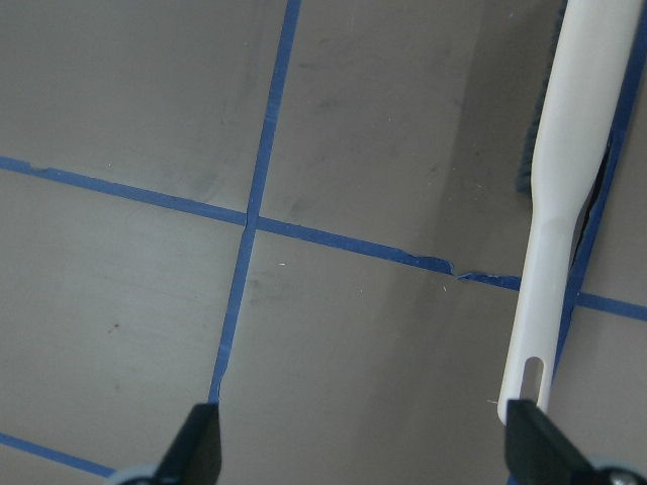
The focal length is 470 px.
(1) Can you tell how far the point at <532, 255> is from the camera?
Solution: 0.273m
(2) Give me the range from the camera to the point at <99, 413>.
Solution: 0.393m
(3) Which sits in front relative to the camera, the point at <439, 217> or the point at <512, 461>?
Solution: the point at <512, 461>
